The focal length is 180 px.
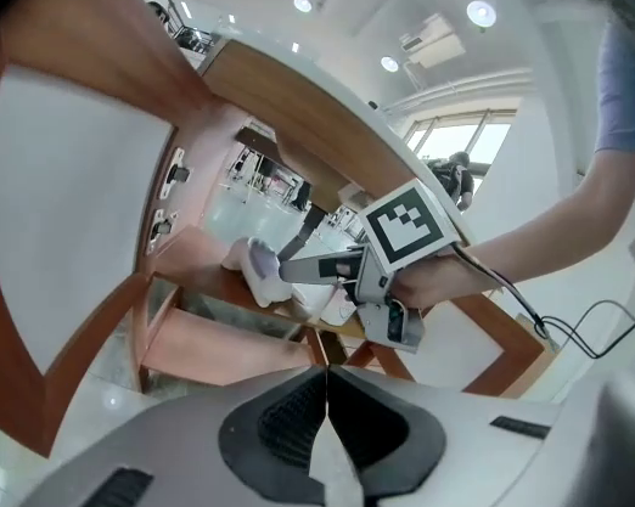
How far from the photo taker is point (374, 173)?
0.25 metres

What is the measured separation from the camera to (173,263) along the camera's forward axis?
27.2 centimetres

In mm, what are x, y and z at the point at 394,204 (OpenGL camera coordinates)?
(68, 44, -154)

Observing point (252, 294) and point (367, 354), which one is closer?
point (252, 294)

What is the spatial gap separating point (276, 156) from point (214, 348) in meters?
0.59

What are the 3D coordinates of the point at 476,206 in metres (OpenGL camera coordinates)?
(2.349, 0.769, -2.221)

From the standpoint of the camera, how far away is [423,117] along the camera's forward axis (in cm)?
442.0

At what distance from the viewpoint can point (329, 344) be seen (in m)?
0.73

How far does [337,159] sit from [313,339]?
25.67 inches

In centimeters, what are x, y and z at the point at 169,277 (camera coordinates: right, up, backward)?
(-23.2, -3.3, -24.5)

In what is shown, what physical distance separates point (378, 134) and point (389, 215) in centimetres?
14.7

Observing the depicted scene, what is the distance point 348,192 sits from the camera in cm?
36.2

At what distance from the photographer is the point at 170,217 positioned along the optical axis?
25.9cm

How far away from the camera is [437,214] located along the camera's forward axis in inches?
5.34

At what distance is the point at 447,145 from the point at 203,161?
516.1 cm

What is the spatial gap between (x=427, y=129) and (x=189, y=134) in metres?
6.25

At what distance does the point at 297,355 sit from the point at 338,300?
367 mm

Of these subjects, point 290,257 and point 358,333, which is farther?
point 290,257

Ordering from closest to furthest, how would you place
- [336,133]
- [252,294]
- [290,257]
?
1. [336,133]
2. [252,294]
3. [290,257]

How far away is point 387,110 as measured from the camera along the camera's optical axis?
5053 mm

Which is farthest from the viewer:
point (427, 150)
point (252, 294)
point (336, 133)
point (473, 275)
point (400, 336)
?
point (427, 150)

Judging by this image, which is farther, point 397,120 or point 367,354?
point 397,120

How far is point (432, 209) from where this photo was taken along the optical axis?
0.453 ft
